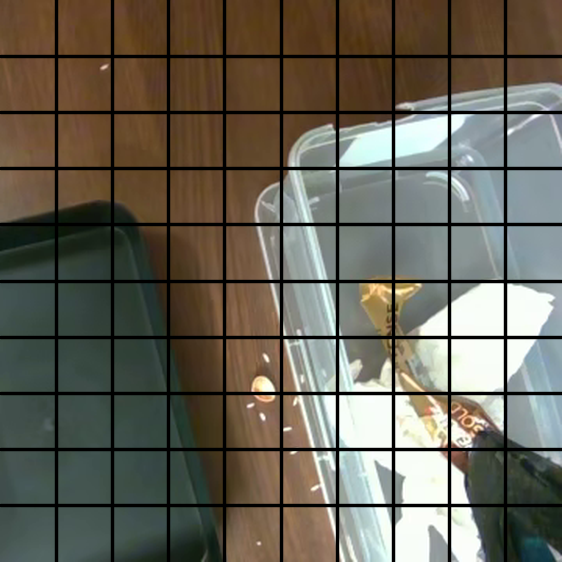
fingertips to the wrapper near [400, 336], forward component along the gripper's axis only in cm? 24.4 cm
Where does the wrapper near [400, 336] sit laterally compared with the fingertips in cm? 12.7 cm right
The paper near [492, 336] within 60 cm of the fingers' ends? Yep
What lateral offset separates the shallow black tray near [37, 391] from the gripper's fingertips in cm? 13.0 cm left
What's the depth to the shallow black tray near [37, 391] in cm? 35.1 cm
